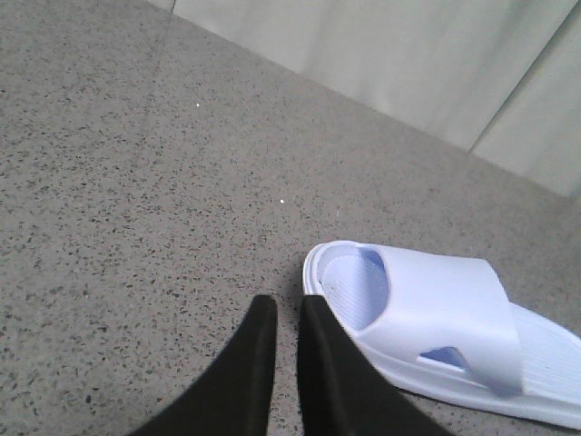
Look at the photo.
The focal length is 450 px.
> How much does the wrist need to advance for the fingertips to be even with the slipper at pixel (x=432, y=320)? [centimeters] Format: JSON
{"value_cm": 11.6}
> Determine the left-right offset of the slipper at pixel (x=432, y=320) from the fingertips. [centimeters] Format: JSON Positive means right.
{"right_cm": 8.2}
